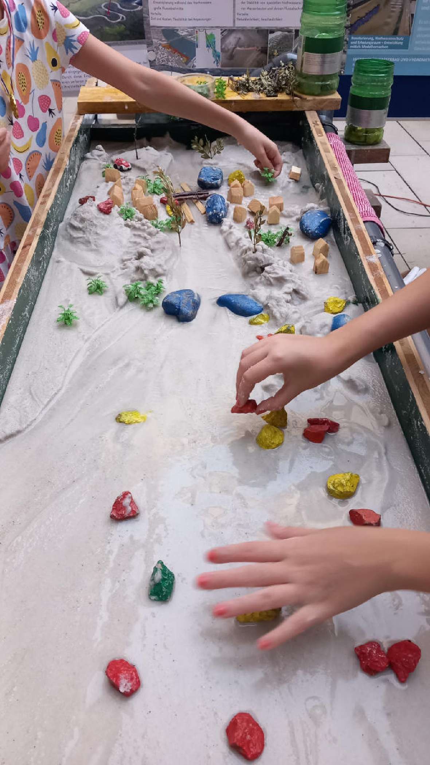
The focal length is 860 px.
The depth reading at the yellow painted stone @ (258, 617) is 845mm.
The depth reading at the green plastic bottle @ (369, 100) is 1720mm.
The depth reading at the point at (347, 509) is 932mm.
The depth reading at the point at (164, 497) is 948mm.
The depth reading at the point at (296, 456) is 990mm.
